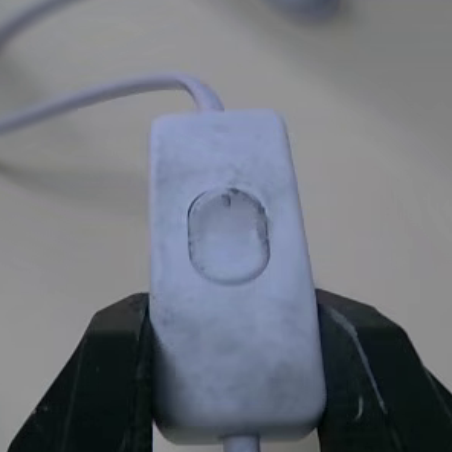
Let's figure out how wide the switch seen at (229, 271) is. Around 1.2 cm, I'd say.
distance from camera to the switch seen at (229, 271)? Roughly 8.6 cm from the viewpoint.
